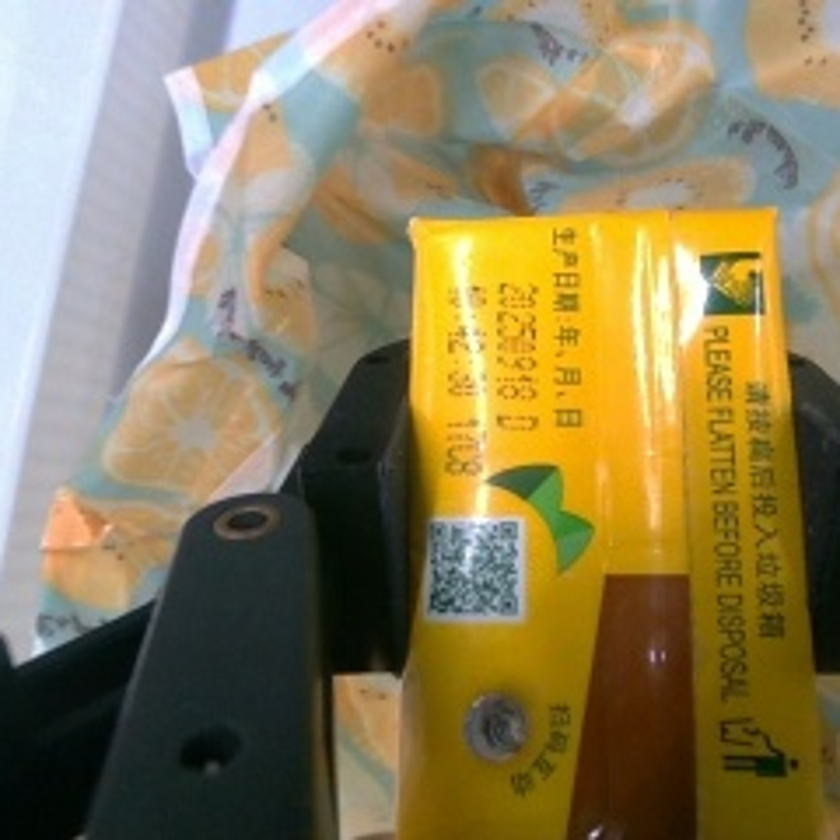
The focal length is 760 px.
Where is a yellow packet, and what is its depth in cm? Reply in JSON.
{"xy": [607, 719], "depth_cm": 8.1}
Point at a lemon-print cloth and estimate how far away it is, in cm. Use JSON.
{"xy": [820, 110], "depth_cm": 16.9}
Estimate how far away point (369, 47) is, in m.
0.142
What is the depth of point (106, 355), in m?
0.218
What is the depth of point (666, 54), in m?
0.186
